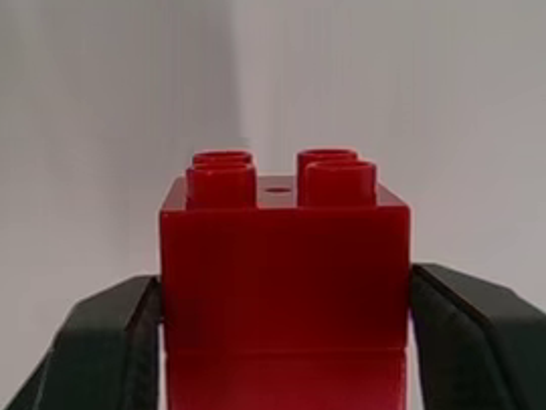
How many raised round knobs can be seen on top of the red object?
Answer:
There are four raised round knobs.
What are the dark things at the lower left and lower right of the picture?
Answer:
The gripper's fingers
How far away from the viewer does the surface at (233, 25) sit? [m] Reply in plain English.
Answer:
The z-distance from the camera to the surface at (233, 25) is 0.158 m.
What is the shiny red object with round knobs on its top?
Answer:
It is a toy building brick.
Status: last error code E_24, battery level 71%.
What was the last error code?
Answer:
The last error code was E_24.
Distance of the red cube at (284, 326) from the lens? [m] Reply in plain English.
Answer:
Seen from the camera, the red cube at (284, 326) lies at a depth of 0.096 m.
What distance is there between the surface at (233, 25) and the red cube at (284, 326)? [m] Reply in plain English.
Answer:
As the crow flies, the surface at (233, 25) to the red cube at (284, 326) is 0.080 m.
